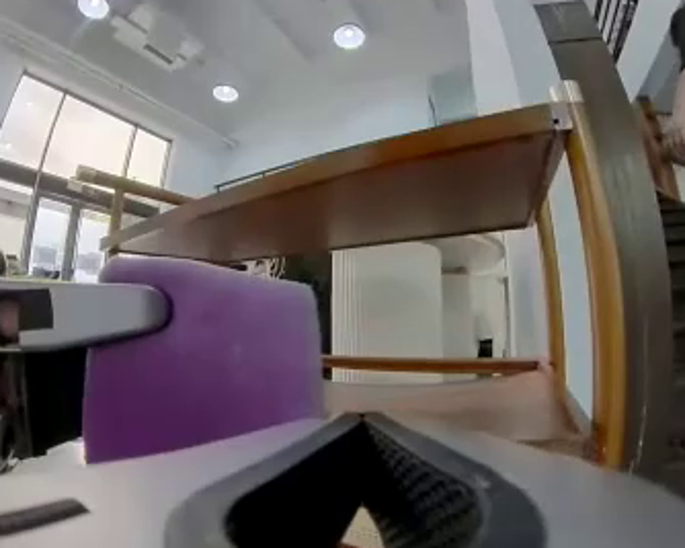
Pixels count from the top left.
What distance separates the point at (204,345) from pixel (171,165)?
682.8 centimetres
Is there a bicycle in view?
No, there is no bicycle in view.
The point at (204,345) vs pixel (634,202), which is nearer the lens?
The point at (204,345)
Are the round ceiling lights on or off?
The round ceiling lights are on.
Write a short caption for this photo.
A low view from a gripper shows a purple object beside a wooden shelf unit in a bright, high-ceilinged room.
Of the two, pixel (417,124) and pixel (199,325), which one is farther back?
Pixel (417,124)
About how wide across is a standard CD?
A standard CD is about 12 centimetres across.
Pixel (171,165) closer than pixel (599,91)? Reply YES or NO.
NO
